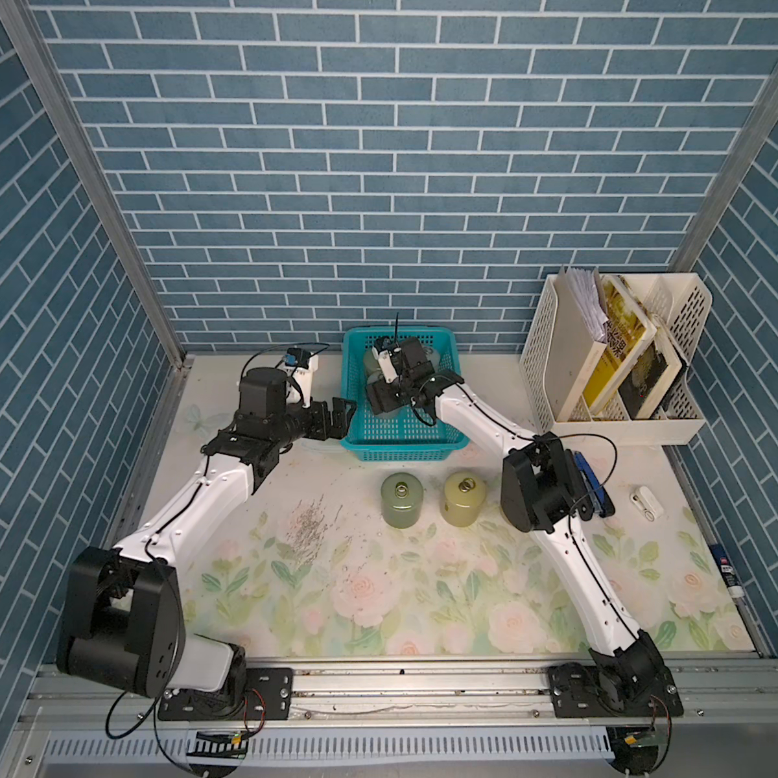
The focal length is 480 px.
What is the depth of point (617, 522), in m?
0.950
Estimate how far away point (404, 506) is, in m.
0.874
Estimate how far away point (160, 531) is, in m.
0.476
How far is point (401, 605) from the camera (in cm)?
84.2
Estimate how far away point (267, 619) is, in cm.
82.9
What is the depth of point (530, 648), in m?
0.801
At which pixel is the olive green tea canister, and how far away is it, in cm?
(461, 504), 88.7 cm
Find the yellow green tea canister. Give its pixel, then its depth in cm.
(401, 491), 88.4 cm
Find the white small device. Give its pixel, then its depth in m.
(644, 498), 0.944 m
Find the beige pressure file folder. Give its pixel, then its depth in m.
(573, 347), 0.834 m
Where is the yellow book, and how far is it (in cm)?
(629, 328), 94.5 cm
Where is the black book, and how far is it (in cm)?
(647, 382), 100.3 cm
